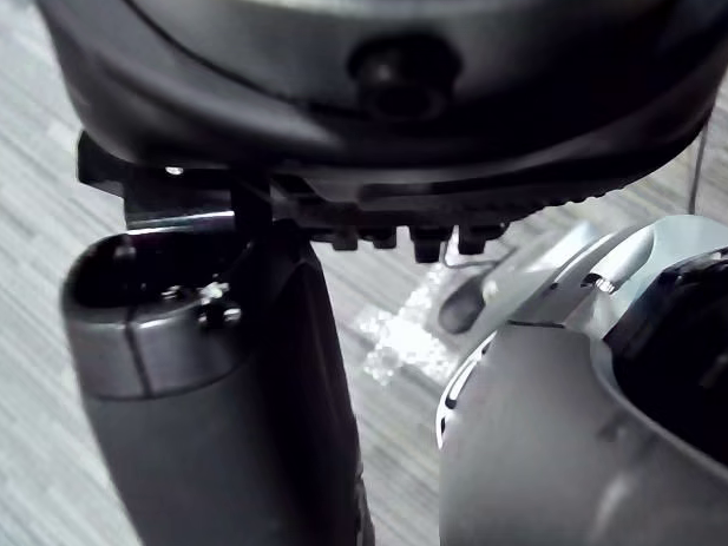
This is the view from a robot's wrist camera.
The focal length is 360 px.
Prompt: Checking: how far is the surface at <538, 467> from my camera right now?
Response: approx. 10.8 cm

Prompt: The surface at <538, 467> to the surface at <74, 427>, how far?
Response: approx. 101.8 cm

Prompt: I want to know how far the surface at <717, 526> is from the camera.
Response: approx. 6.7 cm

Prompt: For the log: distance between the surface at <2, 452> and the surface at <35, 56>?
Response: approx. 89.0 cm

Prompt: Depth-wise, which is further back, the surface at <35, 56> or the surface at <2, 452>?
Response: the surface at <2, 452>

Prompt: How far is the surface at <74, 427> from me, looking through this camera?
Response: approx. 79.5 cm

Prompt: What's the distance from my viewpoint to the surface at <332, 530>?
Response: approx. 6.6 cm

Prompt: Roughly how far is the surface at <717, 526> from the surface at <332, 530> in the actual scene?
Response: approx. 7.7 cm

